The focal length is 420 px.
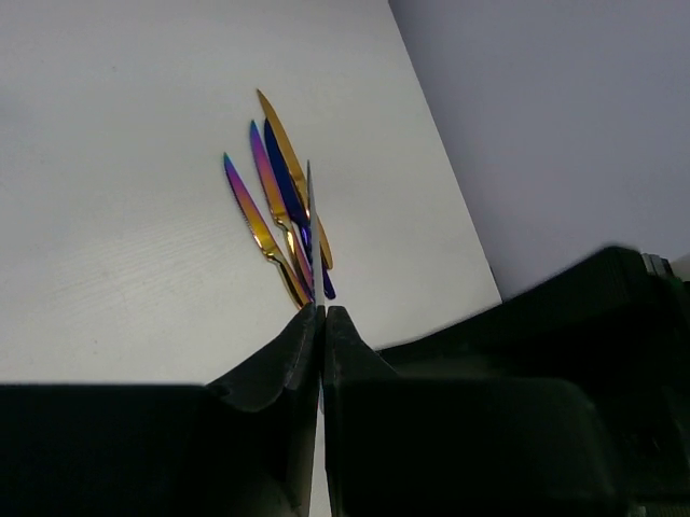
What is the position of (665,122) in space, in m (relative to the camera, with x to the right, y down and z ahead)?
(0.428, -0.188, 0.549)

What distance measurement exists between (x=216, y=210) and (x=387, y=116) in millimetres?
328

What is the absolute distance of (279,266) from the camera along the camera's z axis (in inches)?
17.30

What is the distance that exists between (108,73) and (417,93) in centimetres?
47.4

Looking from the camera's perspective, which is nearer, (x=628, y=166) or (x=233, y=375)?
(x=233, y=375)

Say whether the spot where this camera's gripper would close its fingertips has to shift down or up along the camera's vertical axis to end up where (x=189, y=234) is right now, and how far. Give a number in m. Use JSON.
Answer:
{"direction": "up", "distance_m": 0.045}

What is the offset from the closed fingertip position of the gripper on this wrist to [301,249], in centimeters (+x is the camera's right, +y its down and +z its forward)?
(-3.8, -3.4, 31.3)

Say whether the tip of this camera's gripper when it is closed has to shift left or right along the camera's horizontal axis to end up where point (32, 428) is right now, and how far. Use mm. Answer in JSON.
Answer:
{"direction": "left", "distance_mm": 18}

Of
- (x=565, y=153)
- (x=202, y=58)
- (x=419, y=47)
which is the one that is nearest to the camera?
(x=202, y=58)

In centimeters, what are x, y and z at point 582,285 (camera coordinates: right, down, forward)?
(7.9, 0.7, 13.6)

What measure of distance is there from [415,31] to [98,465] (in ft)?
2.678

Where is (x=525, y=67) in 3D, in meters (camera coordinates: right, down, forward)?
(0.279, -0.299, 0.630)

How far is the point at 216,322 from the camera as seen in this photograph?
386 mm

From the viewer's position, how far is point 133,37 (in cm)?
38.1

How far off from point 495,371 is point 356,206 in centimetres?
39.3

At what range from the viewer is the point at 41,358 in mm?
295

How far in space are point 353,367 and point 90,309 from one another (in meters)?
0.303

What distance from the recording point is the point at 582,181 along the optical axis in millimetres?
638

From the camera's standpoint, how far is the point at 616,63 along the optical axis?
1.835 feet

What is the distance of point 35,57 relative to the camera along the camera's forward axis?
32.6 centimetres

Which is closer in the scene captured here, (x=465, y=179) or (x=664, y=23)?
(x=664, y=23)

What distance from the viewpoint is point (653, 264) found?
0.133 m

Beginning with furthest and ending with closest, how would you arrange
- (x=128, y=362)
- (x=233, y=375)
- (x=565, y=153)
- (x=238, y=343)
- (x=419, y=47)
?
(x=419, y=47), (x=565, y=153), (x=238, y=343), (x=128, y=362), (x=233, y=375)

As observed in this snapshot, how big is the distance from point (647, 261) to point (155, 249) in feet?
1.129

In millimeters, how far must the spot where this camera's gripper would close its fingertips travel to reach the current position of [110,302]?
253

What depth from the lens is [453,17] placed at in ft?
2.198

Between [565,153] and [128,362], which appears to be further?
[565,153]
